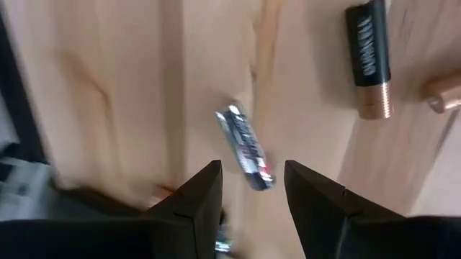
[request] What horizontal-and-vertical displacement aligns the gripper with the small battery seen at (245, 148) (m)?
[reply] That's 0.005 m left and 0.003 m up.
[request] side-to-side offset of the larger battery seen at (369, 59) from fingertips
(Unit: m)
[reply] Just about 0.045 m right.
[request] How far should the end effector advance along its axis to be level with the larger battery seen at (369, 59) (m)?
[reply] About 0.006 m, forward only.
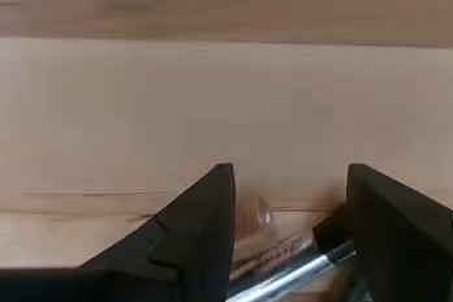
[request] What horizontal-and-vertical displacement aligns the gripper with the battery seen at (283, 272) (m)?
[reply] That's 0.003 m left and 0.033 m down.
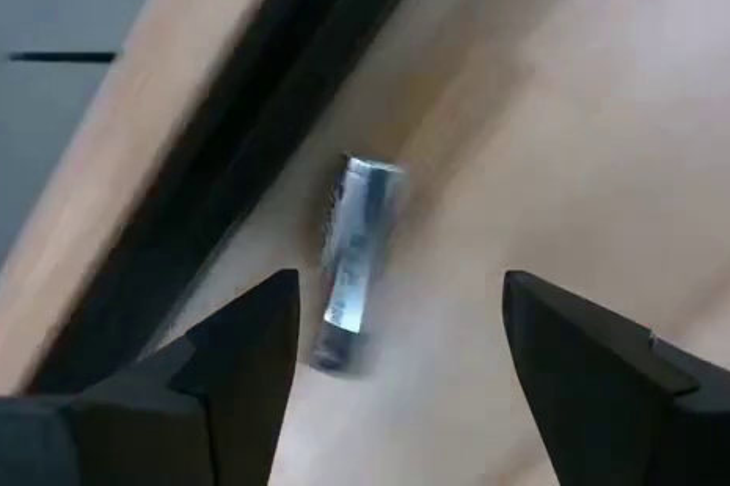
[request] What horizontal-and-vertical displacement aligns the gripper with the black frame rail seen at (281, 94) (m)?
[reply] That's 0.026 m left and 0.042 m up.
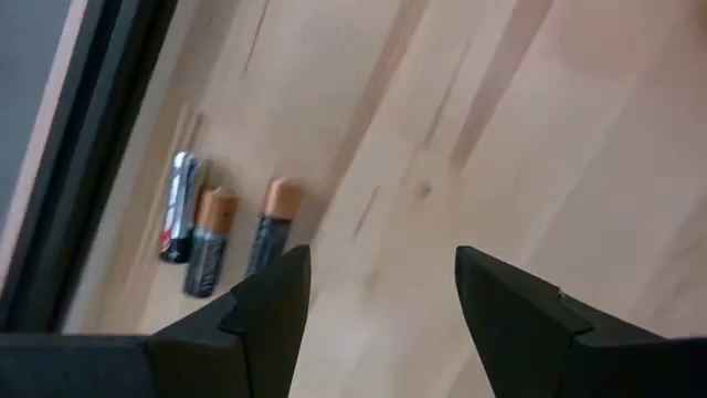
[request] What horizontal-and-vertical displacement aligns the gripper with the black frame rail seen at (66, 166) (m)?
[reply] That's 0.133 m left and 0.018 m up.
